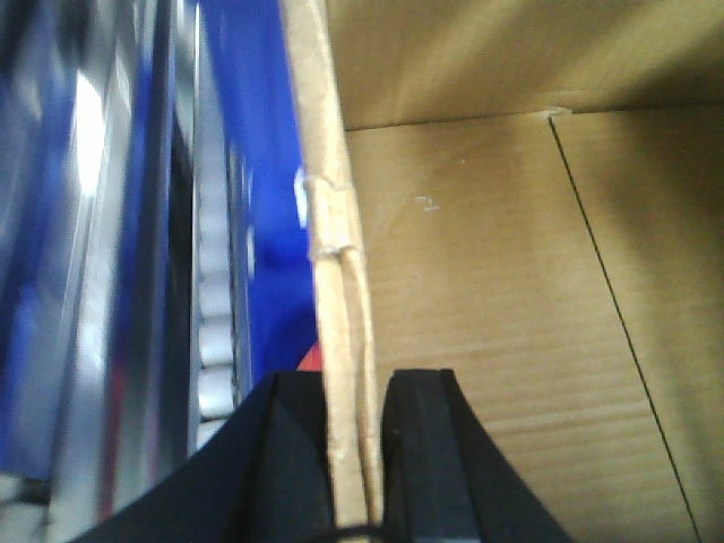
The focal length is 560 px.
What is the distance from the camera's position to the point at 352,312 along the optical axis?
0.10m

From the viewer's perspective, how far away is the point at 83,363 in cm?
37.2

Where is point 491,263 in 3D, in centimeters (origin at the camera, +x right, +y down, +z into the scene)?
(8.0, 0.9, 31.4)

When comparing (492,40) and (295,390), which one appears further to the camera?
(492,40)

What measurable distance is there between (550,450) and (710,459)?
80mm

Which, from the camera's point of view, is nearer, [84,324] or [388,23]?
[388,23]

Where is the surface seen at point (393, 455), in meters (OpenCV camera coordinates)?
(0.007, 0.033, 0.088)

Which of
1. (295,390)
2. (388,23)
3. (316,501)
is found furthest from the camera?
(388,23)

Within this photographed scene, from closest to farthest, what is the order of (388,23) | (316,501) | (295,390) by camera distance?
(316,501) < (295,390) < (388,23)

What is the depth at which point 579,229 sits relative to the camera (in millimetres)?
324

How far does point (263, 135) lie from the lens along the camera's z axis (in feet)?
1.35

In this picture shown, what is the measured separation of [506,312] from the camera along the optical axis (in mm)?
303

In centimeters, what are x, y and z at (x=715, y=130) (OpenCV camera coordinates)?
(23.0, -7.4, 35.3)

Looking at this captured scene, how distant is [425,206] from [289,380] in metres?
0.23

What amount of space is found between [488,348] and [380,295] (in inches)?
2.48

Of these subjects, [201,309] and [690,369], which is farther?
[201,309]

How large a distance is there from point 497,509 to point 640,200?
310mm

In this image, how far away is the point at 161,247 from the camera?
0.41 meters

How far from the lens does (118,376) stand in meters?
0.37

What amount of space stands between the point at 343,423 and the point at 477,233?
0.25 m

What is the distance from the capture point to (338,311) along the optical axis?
0.09 metres

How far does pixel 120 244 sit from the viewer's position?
414 mm

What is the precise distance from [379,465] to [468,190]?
0.855ft
